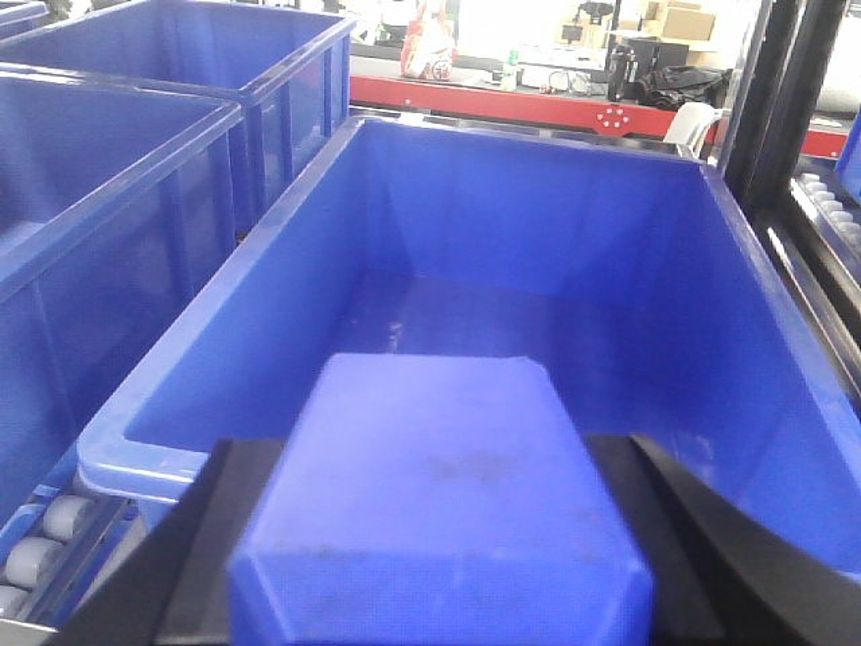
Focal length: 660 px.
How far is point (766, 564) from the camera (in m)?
0.07
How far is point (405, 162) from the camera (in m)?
0.65
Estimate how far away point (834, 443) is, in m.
0.32
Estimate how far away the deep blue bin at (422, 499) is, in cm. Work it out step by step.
True span ≈ 3.8 cm
Endpoints: (260, 499), (611, 499)
Span in the image = 611 − 260 = 351 px
Depth = focal length × true span ÷ span in the image = 660 × 3.8 ÷ 351 = 7.1 cm
